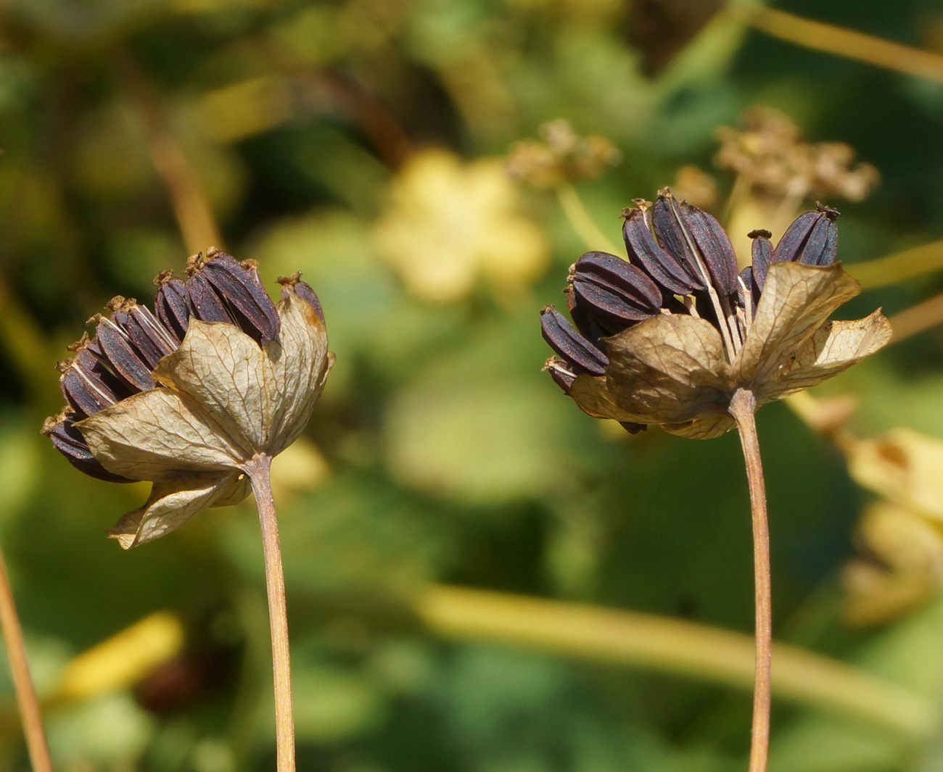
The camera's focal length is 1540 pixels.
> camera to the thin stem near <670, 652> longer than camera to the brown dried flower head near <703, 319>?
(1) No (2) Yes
2
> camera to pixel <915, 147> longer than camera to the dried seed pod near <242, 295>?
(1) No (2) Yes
2
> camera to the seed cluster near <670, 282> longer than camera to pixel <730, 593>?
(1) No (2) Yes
1
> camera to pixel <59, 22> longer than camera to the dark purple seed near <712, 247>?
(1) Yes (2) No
1
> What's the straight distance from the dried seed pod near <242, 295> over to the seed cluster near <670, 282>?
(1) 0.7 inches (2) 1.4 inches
1
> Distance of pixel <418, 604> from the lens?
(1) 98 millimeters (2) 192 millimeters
1
